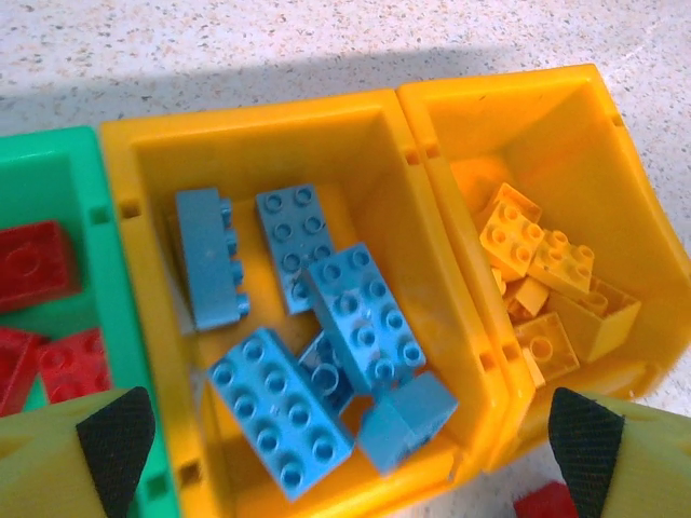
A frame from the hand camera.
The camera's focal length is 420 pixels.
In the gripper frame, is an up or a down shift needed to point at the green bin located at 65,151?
up
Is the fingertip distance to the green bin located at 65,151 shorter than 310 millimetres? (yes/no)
yes
